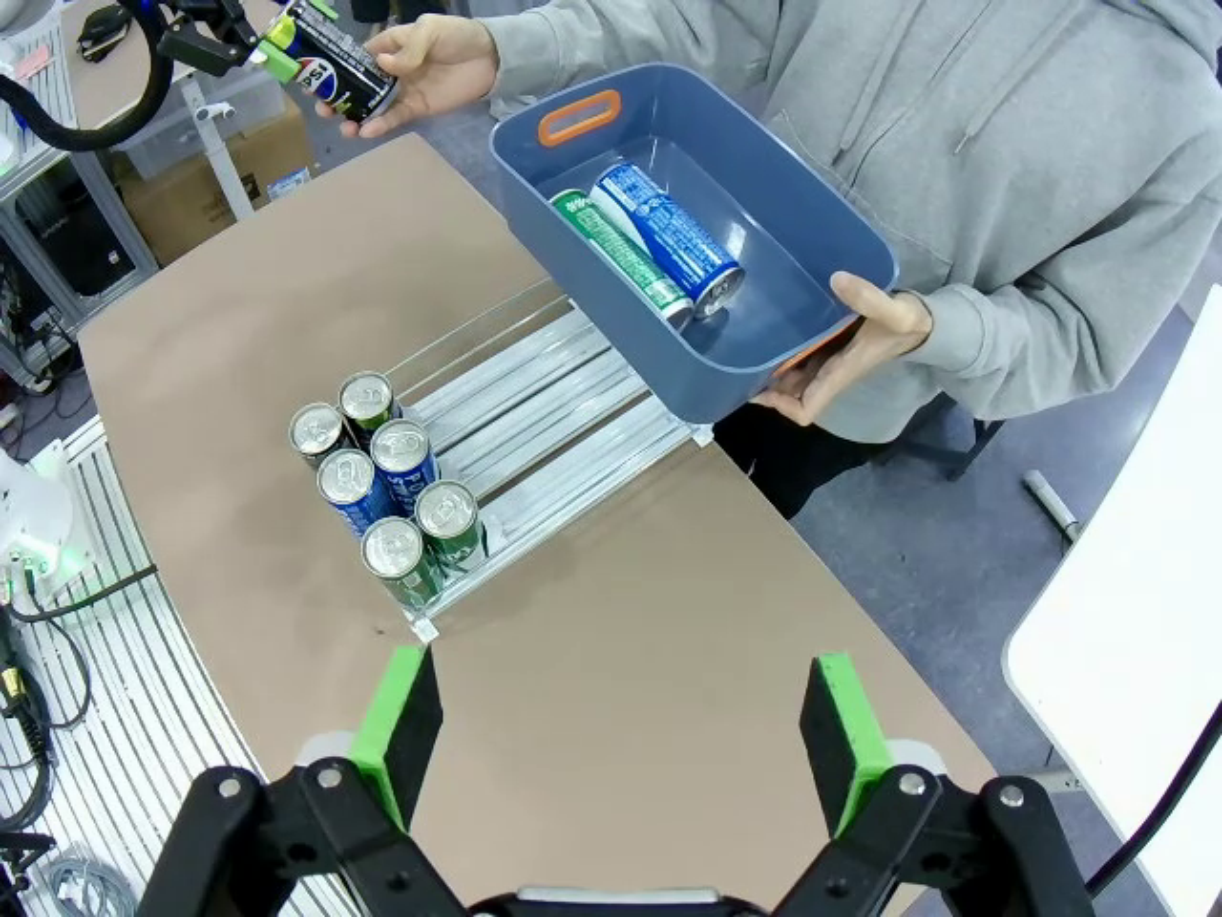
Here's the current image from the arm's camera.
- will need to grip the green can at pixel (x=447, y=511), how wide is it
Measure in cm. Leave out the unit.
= 4.8
